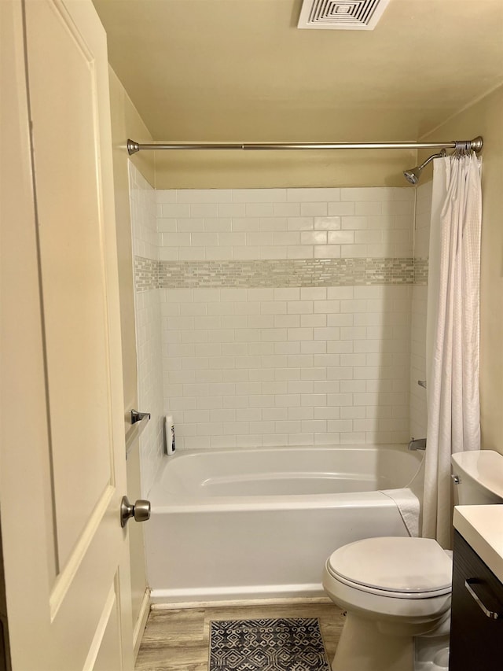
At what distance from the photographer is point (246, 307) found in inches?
110

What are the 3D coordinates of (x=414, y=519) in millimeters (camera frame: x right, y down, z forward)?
(773, 872, 2105)

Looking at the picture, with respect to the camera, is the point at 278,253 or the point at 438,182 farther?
the point at 278,253

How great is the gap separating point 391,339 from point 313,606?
1.57m

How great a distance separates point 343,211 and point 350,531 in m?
1.82

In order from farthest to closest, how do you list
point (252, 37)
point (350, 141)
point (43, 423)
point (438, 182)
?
1. point (350, 141)
2. point (438, 182)
3. point (252, 37)
4. point (43, 423)

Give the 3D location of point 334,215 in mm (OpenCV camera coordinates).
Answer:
(514, -746, 2754)

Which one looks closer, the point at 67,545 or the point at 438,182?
the point at 67,545

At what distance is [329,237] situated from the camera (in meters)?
2.77

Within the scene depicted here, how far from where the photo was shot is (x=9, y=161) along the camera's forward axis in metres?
0.50

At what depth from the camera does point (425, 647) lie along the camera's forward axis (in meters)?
1.67

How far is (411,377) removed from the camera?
2.84 metres

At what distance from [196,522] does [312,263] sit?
5.35ft

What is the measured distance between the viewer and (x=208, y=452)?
2.80 metres

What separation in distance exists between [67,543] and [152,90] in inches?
72.3

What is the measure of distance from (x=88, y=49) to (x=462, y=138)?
6.25ft

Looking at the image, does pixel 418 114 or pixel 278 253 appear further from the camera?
pixel 278 253

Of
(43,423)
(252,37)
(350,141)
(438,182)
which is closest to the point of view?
(43,423)

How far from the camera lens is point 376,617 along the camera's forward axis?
59.7 inches

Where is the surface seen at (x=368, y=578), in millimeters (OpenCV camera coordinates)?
(410, 852, 1559)

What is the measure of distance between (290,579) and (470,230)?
1.82 meters

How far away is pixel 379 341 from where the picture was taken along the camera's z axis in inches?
112

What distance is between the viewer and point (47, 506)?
60 cm
